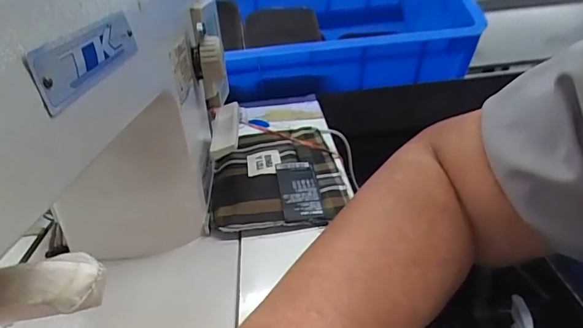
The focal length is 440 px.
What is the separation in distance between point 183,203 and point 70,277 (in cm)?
22.8

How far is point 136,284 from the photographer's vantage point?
33.6 centimetres

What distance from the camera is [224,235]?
373 mm

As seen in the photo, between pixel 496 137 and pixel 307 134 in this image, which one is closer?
pixel 496 137

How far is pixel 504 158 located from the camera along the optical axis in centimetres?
27.2

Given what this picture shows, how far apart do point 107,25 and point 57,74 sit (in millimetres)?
59

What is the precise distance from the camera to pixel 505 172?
0.270 metres

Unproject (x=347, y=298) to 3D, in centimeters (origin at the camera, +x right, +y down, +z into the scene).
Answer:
(3.0, 7.1, 23.4)

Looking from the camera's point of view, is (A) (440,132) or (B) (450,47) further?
(B) (450,47)

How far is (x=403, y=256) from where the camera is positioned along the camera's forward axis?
0.261m

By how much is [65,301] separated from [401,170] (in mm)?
229

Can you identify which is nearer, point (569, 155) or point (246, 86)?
point (569, 155)

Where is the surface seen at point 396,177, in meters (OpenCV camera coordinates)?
(0.072, 0.010, 0.302)

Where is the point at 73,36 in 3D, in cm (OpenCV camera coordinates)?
(-8.9, -5.2, 17.8)

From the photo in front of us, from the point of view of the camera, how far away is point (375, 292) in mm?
243

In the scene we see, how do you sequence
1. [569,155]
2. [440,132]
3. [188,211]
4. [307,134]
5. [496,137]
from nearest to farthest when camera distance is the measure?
[569,155] → [496,137] → [440,132] → [188,211] → [307,134]

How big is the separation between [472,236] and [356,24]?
0.830 m

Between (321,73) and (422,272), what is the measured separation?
491mm

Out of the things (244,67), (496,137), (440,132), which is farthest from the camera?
(244,67)

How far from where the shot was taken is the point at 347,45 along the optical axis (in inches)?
25.80

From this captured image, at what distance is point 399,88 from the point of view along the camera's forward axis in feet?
2.388

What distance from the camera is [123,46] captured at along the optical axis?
0.741 ft

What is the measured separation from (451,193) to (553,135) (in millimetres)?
70
